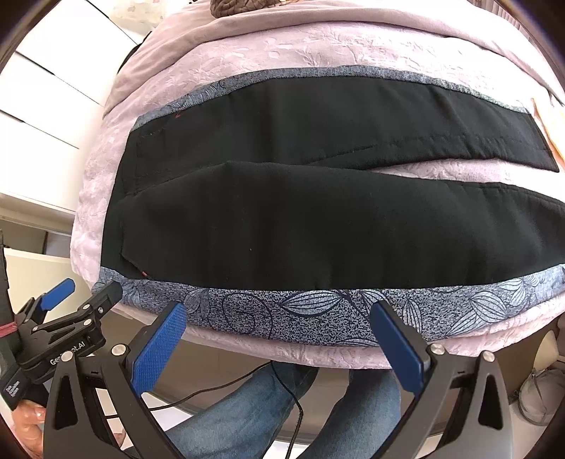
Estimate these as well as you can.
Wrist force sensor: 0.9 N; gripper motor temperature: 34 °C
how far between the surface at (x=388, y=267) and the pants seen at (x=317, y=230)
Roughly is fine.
64 mm
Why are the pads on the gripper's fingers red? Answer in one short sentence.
The pads on the gripper's fingers are blue, not red.
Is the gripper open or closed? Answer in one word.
Open
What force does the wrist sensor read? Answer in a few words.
0.9 N
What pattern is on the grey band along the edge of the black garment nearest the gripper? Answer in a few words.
Leaves and swirling lines
